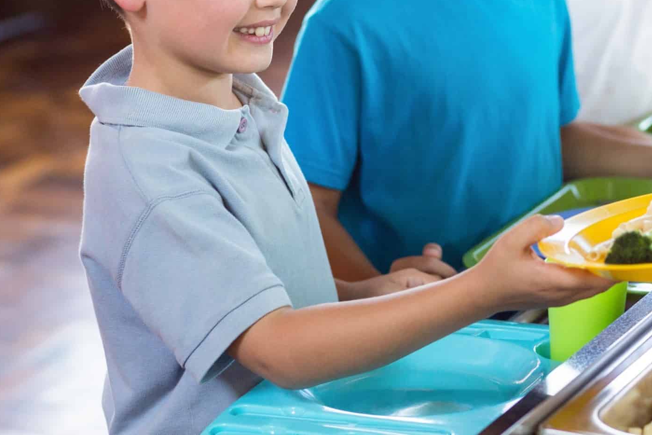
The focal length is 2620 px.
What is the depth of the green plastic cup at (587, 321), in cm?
214.1
